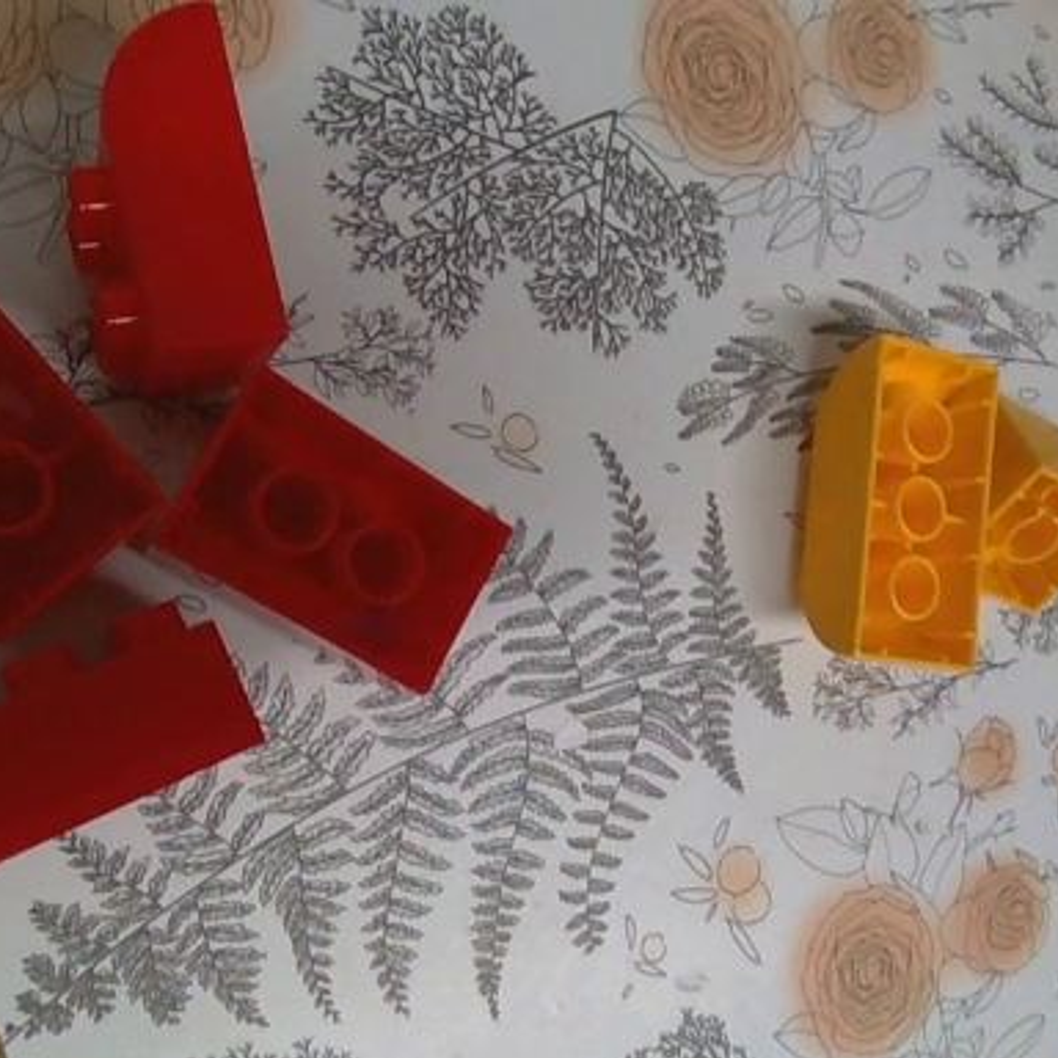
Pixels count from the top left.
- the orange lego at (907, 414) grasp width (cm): 3.6
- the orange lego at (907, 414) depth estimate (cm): 21.4
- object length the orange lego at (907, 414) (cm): 6.3
